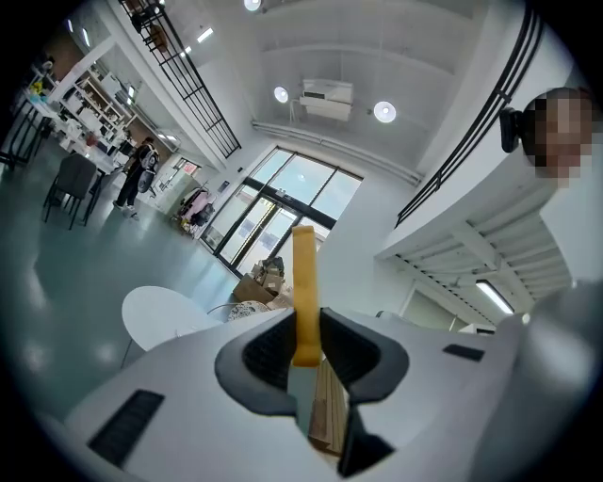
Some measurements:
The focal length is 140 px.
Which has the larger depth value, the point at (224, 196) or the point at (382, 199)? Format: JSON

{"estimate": "point at (224, 196)"}

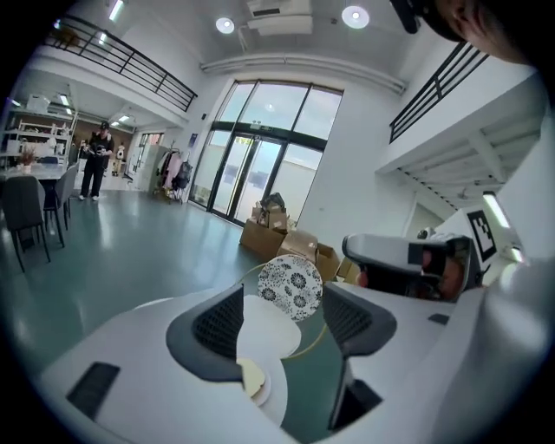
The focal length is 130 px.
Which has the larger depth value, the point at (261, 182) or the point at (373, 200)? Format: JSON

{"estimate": "point at (261, 182)"}

